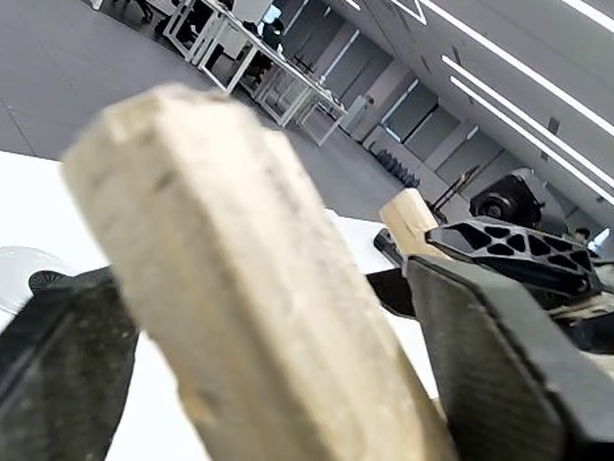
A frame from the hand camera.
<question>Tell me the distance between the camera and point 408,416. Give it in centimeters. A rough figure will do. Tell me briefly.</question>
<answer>About 6 cm.</answer>
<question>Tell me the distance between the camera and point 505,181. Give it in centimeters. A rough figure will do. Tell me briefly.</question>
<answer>About 21 cm.</answer>
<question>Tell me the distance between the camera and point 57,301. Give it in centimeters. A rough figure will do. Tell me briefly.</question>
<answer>About 6 cm.</answer>
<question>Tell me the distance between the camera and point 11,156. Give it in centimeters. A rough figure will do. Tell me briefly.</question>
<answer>About 35 cm.</answer>
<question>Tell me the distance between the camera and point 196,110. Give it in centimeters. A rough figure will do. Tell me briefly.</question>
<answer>About 6 cm.</answer>
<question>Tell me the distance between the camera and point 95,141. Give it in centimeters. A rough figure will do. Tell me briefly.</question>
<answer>About 6 cm.</answer>
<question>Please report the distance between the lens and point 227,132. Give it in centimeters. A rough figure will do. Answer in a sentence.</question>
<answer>It's about 6 cm away.</answer>
